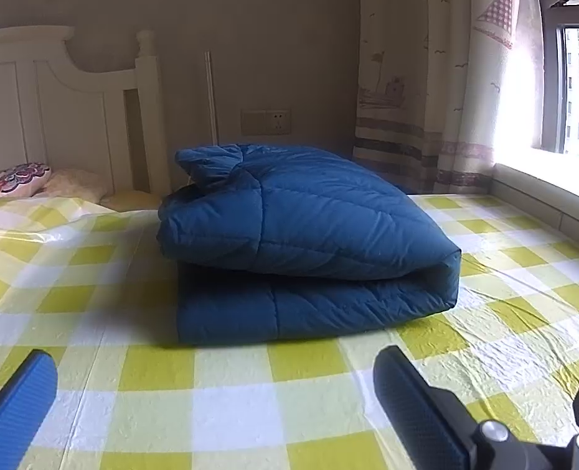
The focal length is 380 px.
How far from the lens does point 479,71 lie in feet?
1.994

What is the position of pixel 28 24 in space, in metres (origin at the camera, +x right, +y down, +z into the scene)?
(-0.854, -0.753, 0.955)

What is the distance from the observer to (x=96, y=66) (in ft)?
3.498

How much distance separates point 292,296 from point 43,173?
39.82 inches

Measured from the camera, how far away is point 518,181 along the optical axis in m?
0.625

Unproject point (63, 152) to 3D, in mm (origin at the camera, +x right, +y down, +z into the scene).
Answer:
(-742, -288, 1107)

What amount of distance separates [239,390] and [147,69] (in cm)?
111.4

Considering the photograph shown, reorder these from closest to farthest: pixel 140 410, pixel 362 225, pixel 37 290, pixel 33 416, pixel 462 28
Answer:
pixel 33 416
pixel 140 410
pixel 362 225
pixel 37 290
pixel 462 28

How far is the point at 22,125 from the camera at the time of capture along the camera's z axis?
1.041 m

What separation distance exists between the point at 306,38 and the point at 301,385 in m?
1.189

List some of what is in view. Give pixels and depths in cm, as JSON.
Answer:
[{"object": "headboard", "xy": [0, 115], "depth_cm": 100.9}, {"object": "folded blue padded coat", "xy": [305, 240], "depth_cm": 26.9}, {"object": "bed", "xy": [218, 433], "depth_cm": 21.2}]

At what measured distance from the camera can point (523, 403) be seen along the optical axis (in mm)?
224

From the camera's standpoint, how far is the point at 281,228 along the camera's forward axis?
0.871ft

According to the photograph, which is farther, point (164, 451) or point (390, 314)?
point (390, 314)

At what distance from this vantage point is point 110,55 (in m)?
1.063

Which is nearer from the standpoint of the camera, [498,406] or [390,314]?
[498,406]

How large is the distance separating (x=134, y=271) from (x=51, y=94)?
3.306ft

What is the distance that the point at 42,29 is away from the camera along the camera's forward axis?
951 millimetres
